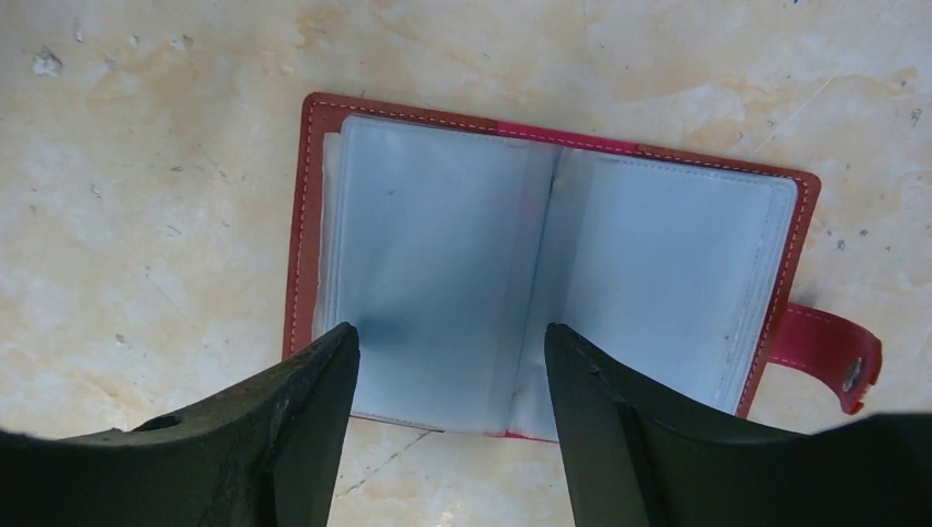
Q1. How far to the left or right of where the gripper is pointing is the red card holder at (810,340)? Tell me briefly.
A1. 4.5 inches right.

